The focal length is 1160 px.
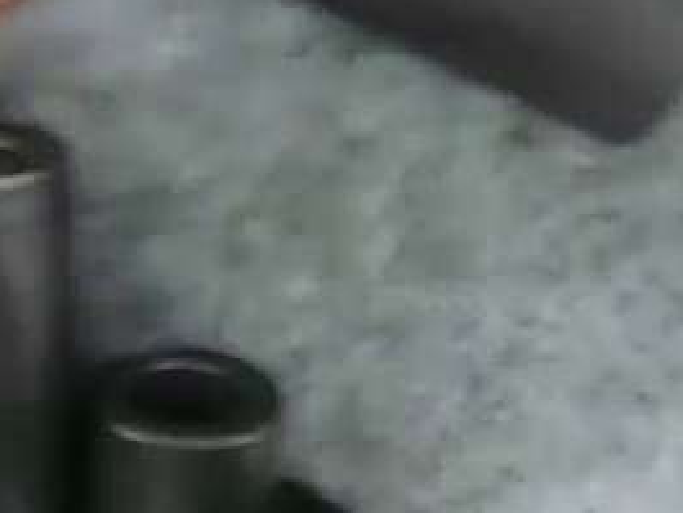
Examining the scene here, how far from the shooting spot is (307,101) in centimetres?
10.4

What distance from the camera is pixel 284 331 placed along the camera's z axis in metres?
0.112

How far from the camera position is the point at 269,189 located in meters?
0.107

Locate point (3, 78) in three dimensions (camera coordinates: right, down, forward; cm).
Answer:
(-3.0, -1.6, 10.0)

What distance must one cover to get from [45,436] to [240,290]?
24 mm

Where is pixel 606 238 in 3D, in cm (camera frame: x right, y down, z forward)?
(2.4, -0.2, 11.3)

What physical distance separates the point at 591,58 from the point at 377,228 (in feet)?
0.090

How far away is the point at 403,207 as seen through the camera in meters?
0.109

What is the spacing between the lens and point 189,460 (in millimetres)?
96

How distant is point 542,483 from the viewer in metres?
0.122

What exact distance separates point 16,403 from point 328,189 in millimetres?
34

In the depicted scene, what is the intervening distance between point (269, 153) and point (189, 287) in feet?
0.049

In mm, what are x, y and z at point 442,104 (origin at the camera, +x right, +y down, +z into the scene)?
(9, -13, 106)

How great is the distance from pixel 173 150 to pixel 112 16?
0.013 m

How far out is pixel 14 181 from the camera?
8.3 centimetres

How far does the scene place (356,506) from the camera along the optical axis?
0.121 metres

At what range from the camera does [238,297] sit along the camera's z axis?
0.363 feet
